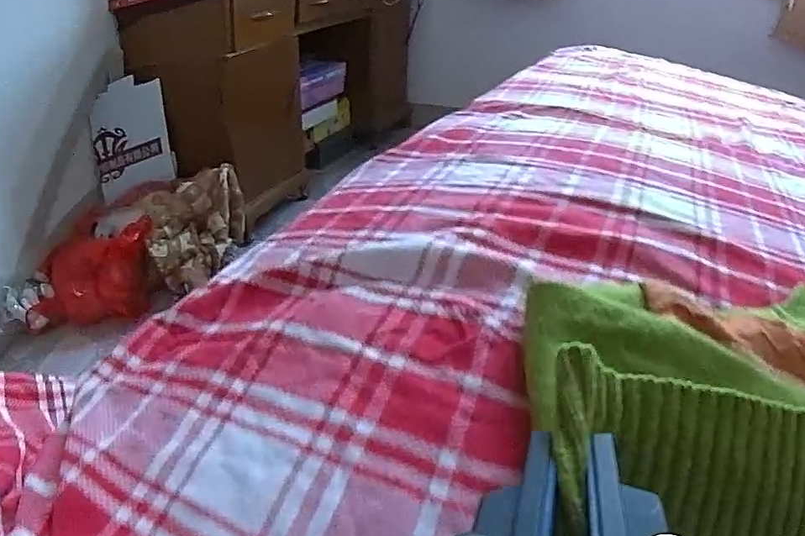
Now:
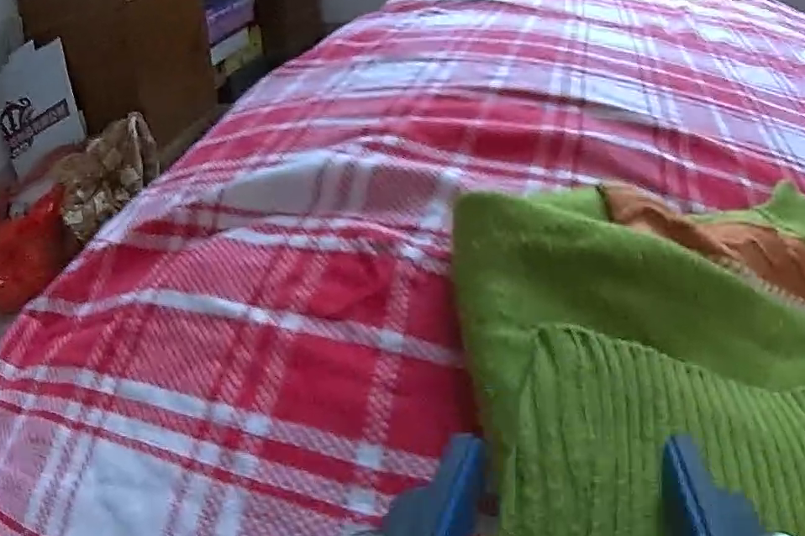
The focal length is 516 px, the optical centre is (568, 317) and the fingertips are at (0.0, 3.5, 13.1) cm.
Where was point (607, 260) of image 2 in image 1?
[637, 336]
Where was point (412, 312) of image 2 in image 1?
[489, 364]
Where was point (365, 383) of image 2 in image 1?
[451, 409]
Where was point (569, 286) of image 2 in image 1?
[607, 353]
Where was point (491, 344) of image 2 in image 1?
[547, 391]
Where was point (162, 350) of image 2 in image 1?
[289, 367]
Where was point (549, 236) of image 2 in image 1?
[595, 316]
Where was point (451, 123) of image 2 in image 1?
[529, 223]
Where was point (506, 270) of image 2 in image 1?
[561, 339]
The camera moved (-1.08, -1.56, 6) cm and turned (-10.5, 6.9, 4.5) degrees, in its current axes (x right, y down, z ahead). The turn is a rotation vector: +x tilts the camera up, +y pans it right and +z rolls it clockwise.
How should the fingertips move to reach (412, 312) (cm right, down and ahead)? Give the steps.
Same point in image 1: (489, 364)
Lens distortion: small
Corrected for the turn = (489, 364) rotated by (10.5, -6.9, -4.5) degrees = (424, 278)
Parallax in y = 278 - 312 = -34 px
Pixels from centre = 278 - 317 = -39 px
Depth = (focal length · move down - pixels from centre · move ahead) / parallax = (516 · (-1.56) - (-39) · 6) / (-34) = (-804.96 - (-234)) / (-34) = -570.96 / (-34) = 16.8 cm
Right of the camera ≈ -5.3 cm
Down from the camera ≈ -0.1 cm
Offset = (right, down, depth) - fingertips = (-5.3, -0.1, 16.8) - (0.0, 3.5, 13.1) = (-5.3, -3.6, 3.7) cm
Between the fingers? no
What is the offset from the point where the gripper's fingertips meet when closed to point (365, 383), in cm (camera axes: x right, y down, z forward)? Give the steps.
Same point in image 1: (451, 409)
Lens distortion: small
Corrected for the turn = (451, 409) rotated by (10.5, -6.9, -4.5) degrees = (390, 326)
Parallax in y = 326 - 383 = -57 px
Pixels from centre = 326 - 317 = 9 px
Depth = (focal length · move down - pixels from centre · move ahead) / parallax = (516 · (-1.56) - 9 · 6) / (-57) = (-804.96 - 54) / (-57) = -858.96 / (-57) = 15.1 cm
Right of the camera ≈ -6.3 cm
Down from the camera ≈ 2.1 cm
Offset = (right, down, depth) - fingertips = (-6.3, 2.1, 15.1) - (0.0, 3.5, 13.1) = (-6.3, -1.4, 2.0) cm
Between the fingers? no
